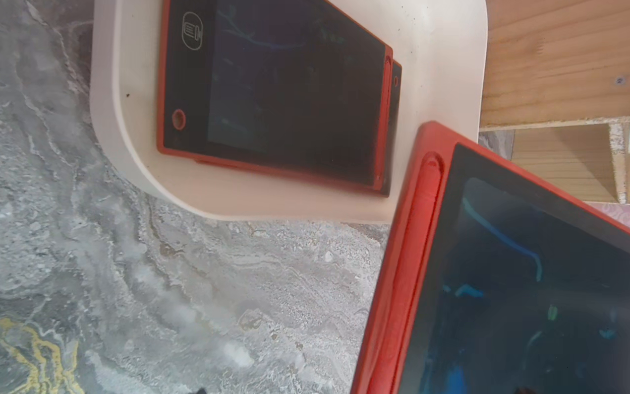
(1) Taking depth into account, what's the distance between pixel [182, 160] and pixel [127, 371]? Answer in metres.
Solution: 0.13 m
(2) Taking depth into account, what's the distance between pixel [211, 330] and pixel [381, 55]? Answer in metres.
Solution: 0.29 m
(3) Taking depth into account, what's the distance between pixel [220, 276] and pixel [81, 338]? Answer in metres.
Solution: 0.08 m
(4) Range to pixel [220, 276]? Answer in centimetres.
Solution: 25 cm
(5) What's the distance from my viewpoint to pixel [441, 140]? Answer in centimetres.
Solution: 12 cm
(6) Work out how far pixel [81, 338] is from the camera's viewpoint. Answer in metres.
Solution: 0.20 m
